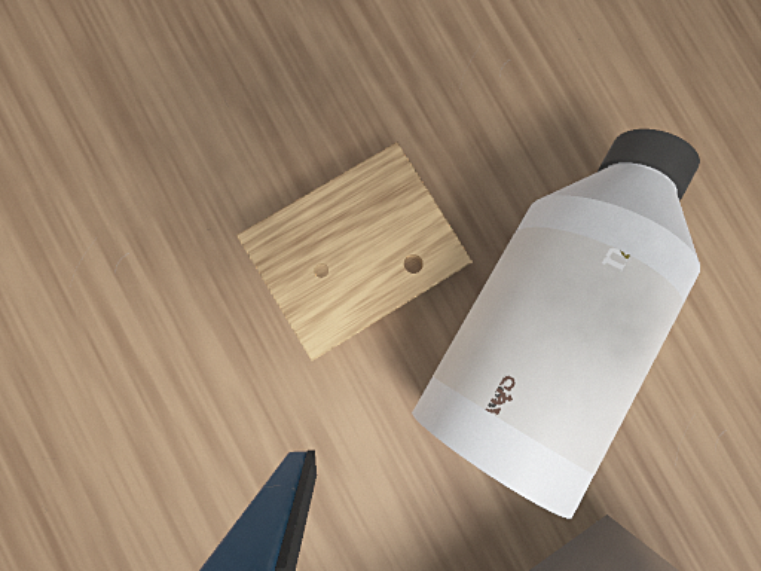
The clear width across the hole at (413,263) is 0.8 cm.
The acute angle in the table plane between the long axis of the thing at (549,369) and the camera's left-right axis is 59°.
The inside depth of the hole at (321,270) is 0.3 cm.
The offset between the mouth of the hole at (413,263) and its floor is 0.7 cm.
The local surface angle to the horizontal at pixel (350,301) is 0°.
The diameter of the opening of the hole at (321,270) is 0.6 cm.
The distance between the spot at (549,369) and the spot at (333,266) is 8.8 cm.
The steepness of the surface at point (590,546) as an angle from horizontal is 90°.
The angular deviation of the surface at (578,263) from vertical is 61°.
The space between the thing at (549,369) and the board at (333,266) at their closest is 1.0 cm.
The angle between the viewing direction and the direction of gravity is 5°.
